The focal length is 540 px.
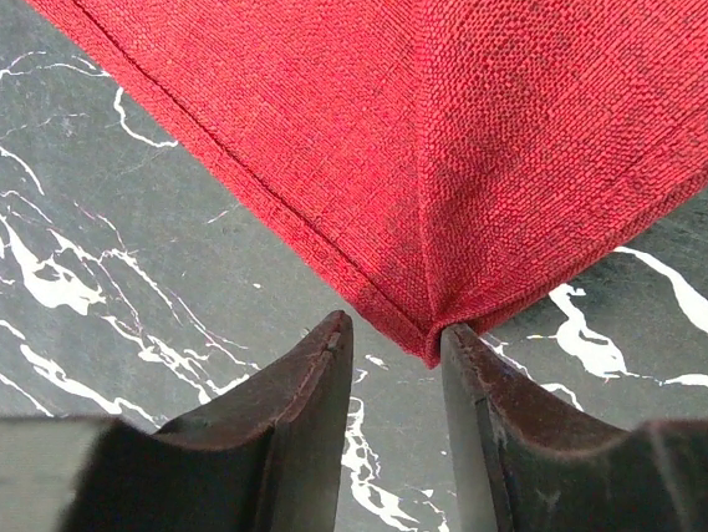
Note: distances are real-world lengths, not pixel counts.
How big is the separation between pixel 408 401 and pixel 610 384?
0.061m

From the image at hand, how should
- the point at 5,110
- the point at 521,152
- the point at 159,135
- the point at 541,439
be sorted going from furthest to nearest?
the point at 5,110, the point at 159,135, the point at 521,152, the point at 541,439

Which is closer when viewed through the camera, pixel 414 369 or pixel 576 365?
pixel 576 365

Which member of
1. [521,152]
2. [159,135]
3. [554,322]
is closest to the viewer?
[521,152]

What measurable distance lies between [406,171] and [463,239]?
0.84 inches

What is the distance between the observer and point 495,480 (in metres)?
0.066

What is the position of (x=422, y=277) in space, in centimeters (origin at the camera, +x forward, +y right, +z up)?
(13.9, 1.8, -0.3)

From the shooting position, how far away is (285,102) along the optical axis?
0.131m

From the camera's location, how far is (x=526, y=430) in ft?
0.226

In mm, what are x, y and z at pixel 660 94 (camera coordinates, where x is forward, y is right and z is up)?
(97, 58, 33)

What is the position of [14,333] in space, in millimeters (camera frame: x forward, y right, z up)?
(244, -145, -29)

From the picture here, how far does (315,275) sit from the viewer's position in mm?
162

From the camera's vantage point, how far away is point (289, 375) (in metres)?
0.098

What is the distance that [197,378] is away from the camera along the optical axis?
208 mm

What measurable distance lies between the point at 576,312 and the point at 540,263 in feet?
0.071

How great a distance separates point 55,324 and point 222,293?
9.1 centimetres

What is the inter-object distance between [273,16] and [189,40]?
0.024m

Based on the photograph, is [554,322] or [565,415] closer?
[565,415]

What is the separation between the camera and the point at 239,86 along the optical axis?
133mm

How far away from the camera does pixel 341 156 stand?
0.132 metres

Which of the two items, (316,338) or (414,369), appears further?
(414,369)

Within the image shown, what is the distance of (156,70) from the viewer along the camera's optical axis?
0.140 metres

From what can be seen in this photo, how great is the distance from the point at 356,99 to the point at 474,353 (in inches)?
2.49
